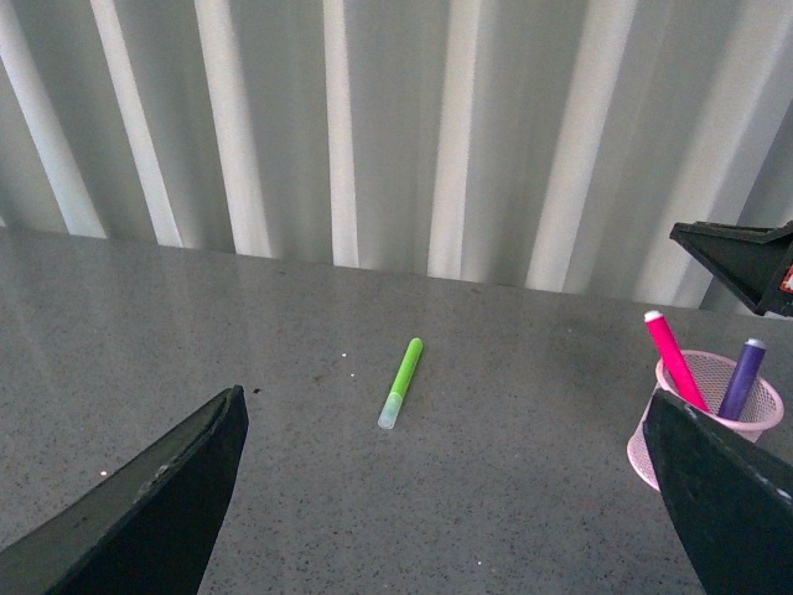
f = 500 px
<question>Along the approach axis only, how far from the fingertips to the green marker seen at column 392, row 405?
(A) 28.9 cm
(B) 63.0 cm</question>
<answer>A</answer>
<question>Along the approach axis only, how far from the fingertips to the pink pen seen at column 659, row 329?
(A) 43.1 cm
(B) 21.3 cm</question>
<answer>B</answer>
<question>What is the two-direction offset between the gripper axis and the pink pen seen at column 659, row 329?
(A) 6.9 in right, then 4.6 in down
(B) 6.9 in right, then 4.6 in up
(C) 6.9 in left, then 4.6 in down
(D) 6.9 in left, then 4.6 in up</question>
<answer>A</answer>
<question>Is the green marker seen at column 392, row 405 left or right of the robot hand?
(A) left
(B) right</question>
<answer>A</answer>
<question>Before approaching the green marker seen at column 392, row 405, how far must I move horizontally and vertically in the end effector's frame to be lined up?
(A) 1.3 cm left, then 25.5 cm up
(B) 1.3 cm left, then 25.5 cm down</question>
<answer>B</answer>
